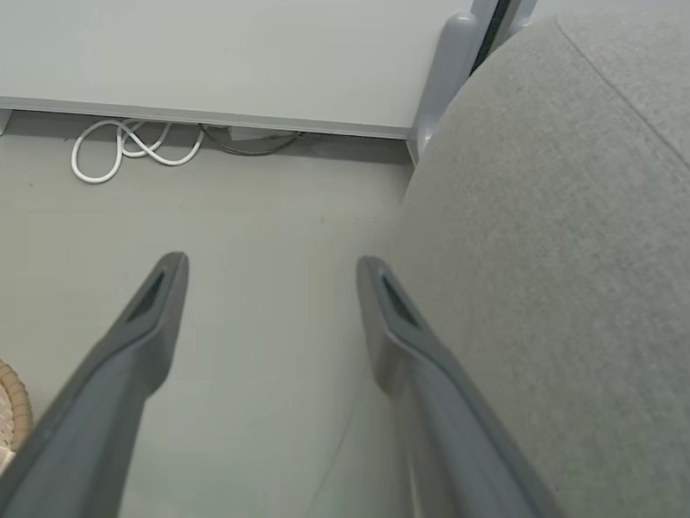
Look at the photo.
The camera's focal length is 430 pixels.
1. distance from camera to the point at (466, 350)? Reply in plain English.
The point at (466, 350) is at a depth of 23.1 centimetres.
2. What's the z-distance of the point at (689, 453) from the camera? Reply in plain English.
The point at (689, 453) sits 12.2 centimetres from the camera.
3. Tell me if the point at (512, 196) is beyond 9.5 centimetres from the camera. (Y/N)
Y.
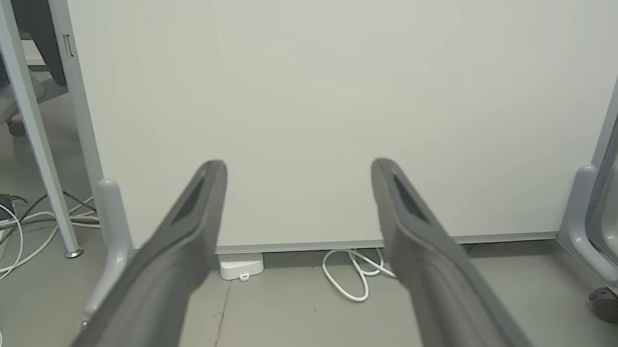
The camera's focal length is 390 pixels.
4. distance from camera to the point at (175, 56)? Reply in plain English.
The point at (175, 56) is at a depth of 62.3 centimetres.
5. What's the z-distance of the point at (265, 279) from the camera? Reply in plain English.
The point at (265, 279) sits 83.4 centimetres from the camera.
6. Tell me if the point at (278, 12) is beyond 40 centimetres from the camera. (Y/N)
Y.
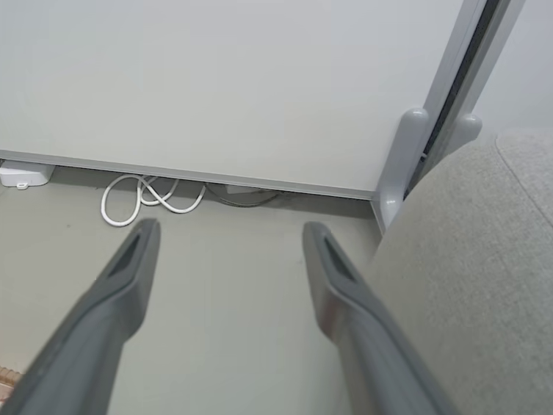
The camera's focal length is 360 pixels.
7. distance from camera to the seat at (537, 260)? Reply in plain English.
The seat at (537, 260) is at a depth of 20.8 centimetres.
8. What's the z-distance of the point at (72, 390) from the camera? Reply in plain English.
The point at (72, 390) sits 5.7 centimetres from the camera.
9. Tell me if the point at (1, 117) is beyond 100 centimetres from the camera. (Y/N)
N.
